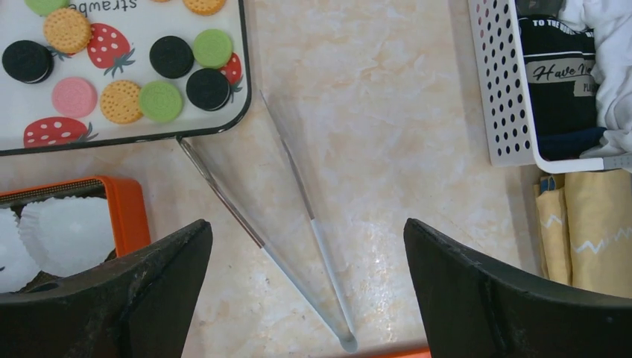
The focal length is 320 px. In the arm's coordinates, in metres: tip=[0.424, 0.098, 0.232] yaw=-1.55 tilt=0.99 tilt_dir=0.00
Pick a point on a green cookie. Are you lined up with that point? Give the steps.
Green cookie: at (212, 44)
Going straight down, the gripper lands at: (306, 222)
Gap right in the image ≈ -0.107 m
Gap up in the image ≈ 0.197 m
Image right, in the arm's axes = (cos(yaw), sin(yaw)) = (cos(-1.55), sin(-1.55)) = (0.021, -1.000)
Image up, in the arm's axes = (-sin(yaw), cos(yaw)) = (1.000, 0.021)
Move = gap right × image right + gap up × image up = -0.107 × (0.021, -1.000) + 0.197 × (1.000, 0.021) = (0.195, 0.111) m
Goal = tip + move = (0.424, 0.098) + (0.195, 0.111) = (0.619, 0.209) m
Length of the move = √(0.195² + 0.111²) = 0.224 m
Lined up (within 0.02 m)? 0.224 ≥ 0.02, so no
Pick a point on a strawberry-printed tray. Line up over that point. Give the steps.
Strawberry-printed tray: at (141, 20)
Going straight down, the gripper lands at: (306, 222)
Gap right in the image ≈ -0.190 m
Gap up in the image ≈ 0.228 m
Image right, in the arm's axes = (cos(yaw), sin(yaw)) = (cos(-1.55), sin(-1.55)) = (0.021, -1.000)
Image up, in the arm's axes = (-sin(yaw), cos(yaw)) = (1.000, 0.021)
Move = gap right × image right + gap up × image up = -0.190 × (0.021, -1.000) + 0.228 × (1.000, 0.021) = (0.224, 0.195) m
Goal = tip + move = (0.424, 0.098) + (0.224, 0.195) = (0.648, 0.293) m
Length of the move = √(0.224² + 0.195²) = 0.297 m
Already lined up (within 0.02 m)? 0.297 ≥ 0.02, so no
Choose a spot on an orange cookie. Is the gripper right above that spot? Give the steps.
Orange cookie: at (119, 96)
Going straight down, the gripper lands at: (306, 222)
Gap right in the image ≈ -0.206 m
Gap up in the image ≈ 0.136 m
Image right, in the arm's axes = (cos(yaw), sin(yaw)) = (cos(-1.55), sin(-1.55)) = (0.021, -1.000)
Image up, in the arm's axes = (-sin(yaw), cos(yaw)) = (1.000, 0.021)
Move = gap right × image right + gap up × image up = -0.206 × (0.021, -1.000) + 0.136 × (1.000, 0.021) = (0.132, 0.209) m
Goal = tip + move = (0.424, 0.098) + (0.132, 0.209) = (0.556, 0.307) m
Length of the move = √(0.132² + 0.209²) = 0.247 m
Lined up (within 0.02 m)? 0.247 ≥ 0.02, so no
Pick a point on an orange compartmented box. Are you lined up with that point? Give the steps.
Orange compartmented box: at (119, 190)
Going straight down, the gripper lands at: (306, 222)
Gap right in the image ≈ -0.181 m
Gap up in the image ≈ 0.030 m
Image right, in the arm's axes = (cos(yaw), sin(yaw)) = (cos(-1.55), sin(-1.55)) = (0.021, -1.000)
Image up, in the arm's axes = (-sin(yaw), cos(yaw)) = (1.000, 0.021)
Move = gap right × image right + gap up × image up = -0.181 × (0.021, -1.000) + 0.030 × (1.000, 0.021) = (0.026, 0.182) m
Goal = tip + move = (0.424, 0.098) + (0.026, 0.182) = (0.450, 0.280) m
Length of the move = √(0.026² + 0.182²) = 0.184 m
Lined up (within 0.02 m)? 0.184 ≥ 0.02, so no
